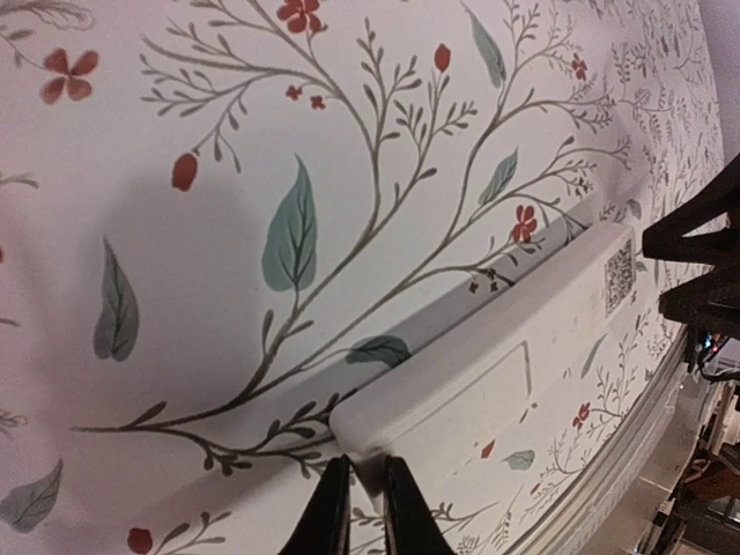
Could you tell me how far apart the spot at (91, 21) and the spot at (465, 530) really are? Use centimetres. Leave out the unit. 22.6
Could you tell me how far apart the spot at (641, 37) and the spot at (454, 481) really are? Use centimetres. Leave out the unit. 29.0
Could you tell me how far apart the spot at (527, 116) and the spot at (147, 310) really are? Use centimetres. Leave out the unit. 13.9
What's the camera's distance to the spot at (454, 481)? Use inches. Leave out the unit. 5.6
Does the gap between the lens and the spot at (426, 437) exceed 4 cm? yep
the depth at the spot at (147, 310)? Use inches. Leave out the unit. 3.1
